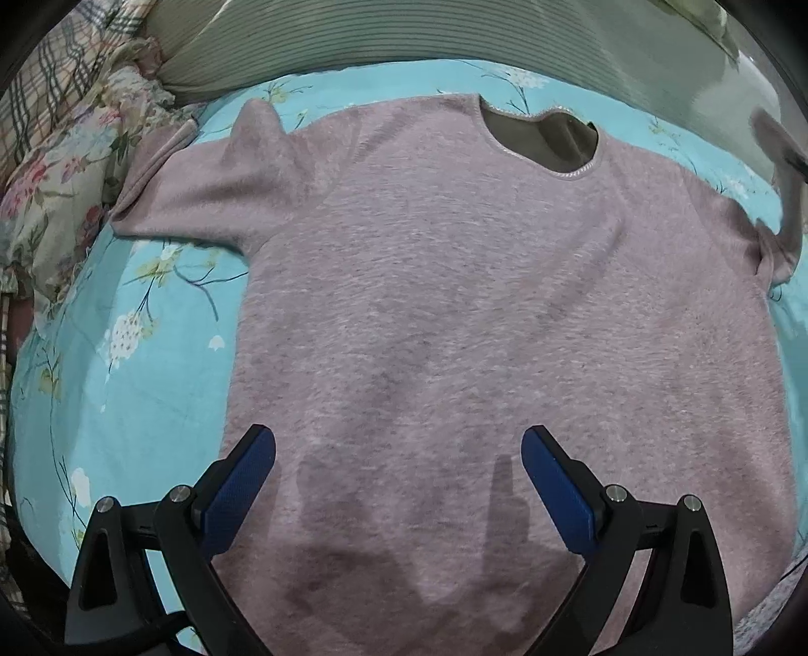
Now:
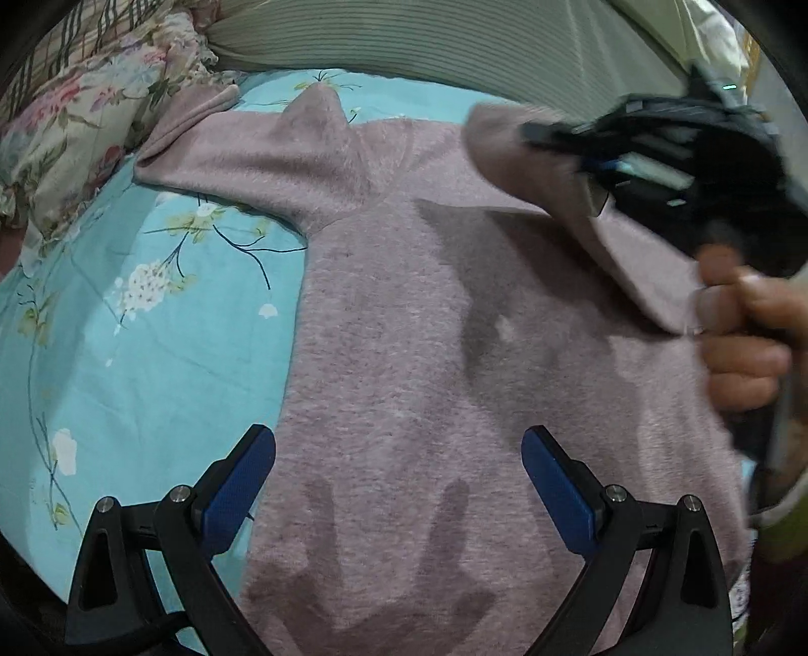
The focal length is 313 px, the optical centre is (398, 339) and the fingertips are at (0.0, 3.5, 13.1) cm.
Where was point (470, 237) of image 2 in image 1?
[415, 220]
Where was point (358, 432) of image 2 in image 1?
[286, 460]
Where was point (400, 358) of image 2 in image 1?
[323, 378]
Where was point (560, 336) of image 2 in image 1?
[533, 320]
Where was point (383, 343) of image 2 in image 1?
[313, 361]
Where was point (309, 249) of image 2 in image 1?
[250, 272]
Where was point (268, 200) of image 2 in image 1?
[212, 231]
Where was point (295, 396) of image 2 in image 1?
[229, 427]
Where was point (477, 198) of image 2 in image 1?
[431, 173]
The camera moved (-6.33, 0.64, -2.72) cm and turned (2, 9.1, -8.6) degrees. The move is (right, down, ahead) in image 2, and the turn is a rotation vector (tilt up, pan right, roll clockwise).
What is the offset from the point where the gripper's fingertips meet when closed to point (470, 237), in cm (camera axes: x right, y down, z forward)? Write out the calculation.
Same point in image 1: (415, 220)
Lens distortion: small
Corrected for the turn = (415, 220) rotated by (-2, -9.1, 8.6) degrees = (382, 232)
Parallax in x = 382 - 470 = -88 px
Pixels from centre = 382 - 398 = -16 px
Depth = (focal length * move right - pixels from centre * move ahead) / parallax = (313 * (-6.33) - (-16) * (-2.72)) / (-88) = (-1981.29 - 43.52) / (-88) = -2024.81 / (-88) = 23.0 cm
Right of the camera: about 5.7 cm
Down from the camera: about -7.9 cm
From the fingertips = (right, down, depth) - fingertips = (5.7, -7.9, 23.0) - (0.0, 3.5, 13.1) = (5.7, -11.4, 9.9) cm
If I closed now, would that point be between the fingertips? no
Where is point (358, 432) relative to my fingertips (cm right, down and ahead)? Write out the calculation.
Same point in image 1: (286, 460)
Lens distortion: too large to triangulate
Depth by eye: about 14.9 cm
Right of the camera: about -2.0 cm
Down from the camera: about 4.6 cm
From the fingertips = (right, down, depth) - fingertips = (-2.0, 4.6, 14.9) - (0.0, 3.5, 13.1) = (-2.0, 1.1, 1.8) cm
If I closed now, would that point be between the fingertips? no
